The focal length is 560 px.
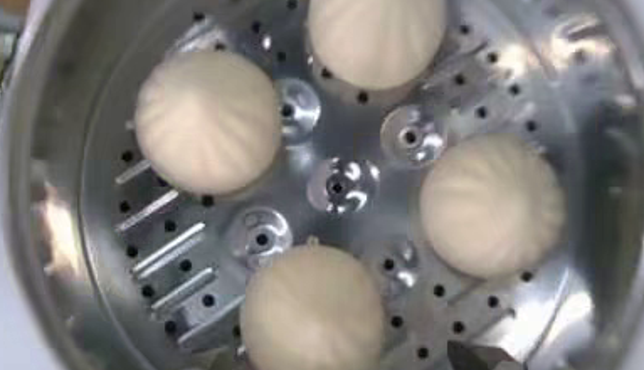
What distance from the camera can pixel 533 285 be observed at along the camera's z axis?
11.68 inches

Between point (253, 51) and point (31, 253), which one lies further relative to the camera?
point (253, 51)

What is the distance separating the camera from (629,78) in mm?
268

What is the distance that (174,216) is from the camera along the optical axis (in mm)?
307

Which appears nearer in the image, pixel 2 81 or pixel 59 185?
pixel 59 185

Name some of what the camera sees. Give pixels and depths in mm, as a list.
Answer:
- steamer (59, 172): 275 mm

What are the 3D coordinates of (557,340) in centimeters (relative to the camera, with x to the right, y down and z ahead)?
(12.2, 8.1, 27.8)

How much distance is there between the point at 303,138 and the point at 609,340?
18.4 cm

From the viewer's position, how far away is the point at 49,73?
10.17 inches

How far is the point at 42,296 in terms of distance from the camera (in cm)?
23.0

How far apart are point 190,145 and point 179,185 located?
0.03 meters

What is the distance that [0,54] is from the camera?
3.524 ft

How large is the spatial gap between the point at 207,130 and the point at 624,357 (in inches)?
8.50

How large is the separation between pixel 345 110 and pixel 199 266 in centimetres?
11.9

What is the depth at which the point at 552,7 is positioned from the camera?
28.7cm

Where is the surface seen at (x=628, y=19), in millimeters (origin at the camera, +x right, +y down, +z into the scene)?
(141, -75, 259)

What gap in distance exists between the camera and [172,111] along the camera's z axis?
0.27 metres
